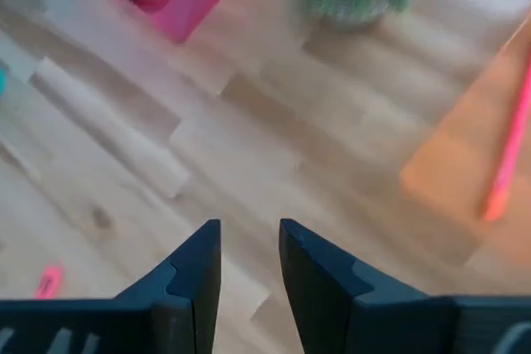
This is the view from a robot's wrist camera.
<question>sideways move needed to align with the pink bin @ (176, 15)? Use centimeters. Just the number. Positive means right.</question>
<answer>-7</answer>
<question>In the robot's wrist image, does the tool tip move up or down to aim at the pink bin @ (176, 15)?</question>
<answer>up</answer>
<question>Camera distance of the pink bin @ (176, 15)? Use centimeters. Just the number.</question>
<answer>38</answer>
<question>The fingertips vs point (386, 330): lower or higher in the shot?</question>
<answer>higher</answer>
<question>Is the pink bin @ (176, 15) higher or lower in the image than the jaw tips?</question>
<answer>higher</answer>
